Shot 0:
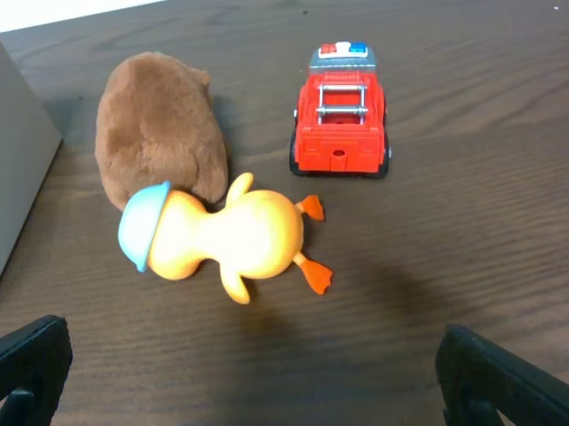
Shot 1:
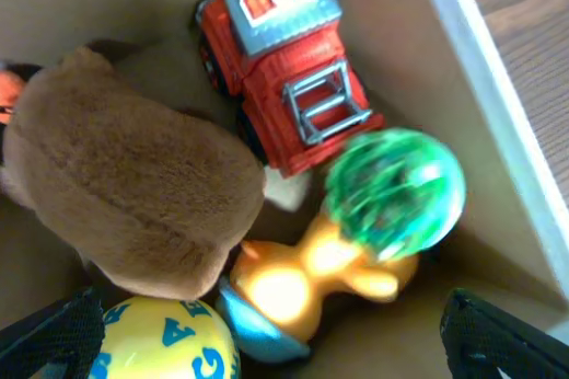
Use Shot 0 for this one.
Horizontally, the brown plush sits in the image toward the left.
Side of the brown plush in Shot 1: left.
